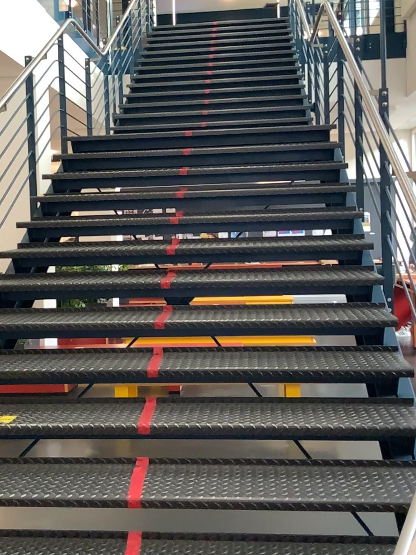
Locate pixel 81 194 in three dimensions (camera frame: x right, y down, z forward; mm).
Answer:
(-862, -564, 4645)

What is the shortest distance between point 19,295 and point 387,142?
6.82 feet

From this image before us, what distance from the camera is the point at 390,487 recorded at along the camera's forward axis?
2.63 meters

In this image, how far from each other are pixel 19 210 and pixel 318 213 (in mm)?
1912

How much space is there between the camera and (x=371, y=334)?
11.1 ft

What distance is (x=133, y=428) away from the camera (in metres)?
3.00

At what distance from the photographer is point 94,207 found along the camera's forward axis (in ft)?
14.8

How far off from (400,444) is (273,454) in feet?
1.65

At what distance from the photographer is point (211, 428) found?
3000 millimetres

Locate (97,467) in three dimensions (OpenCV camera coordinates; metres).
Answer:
(-0.44, 0.75, 2.79)

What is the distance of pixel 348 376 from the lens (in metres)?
3.20

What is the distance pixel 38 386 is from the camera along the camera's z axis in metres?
3.25

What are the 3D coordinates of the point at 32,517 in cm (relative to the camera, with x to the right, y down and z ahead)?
(-65, 88, 259)

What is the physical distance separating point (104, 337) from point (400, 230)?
65.4 inches

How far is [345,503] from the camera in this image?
8.39 feet

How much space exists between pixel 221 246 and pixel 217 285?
0.44 metres

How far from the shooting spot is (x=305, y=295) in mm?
3648
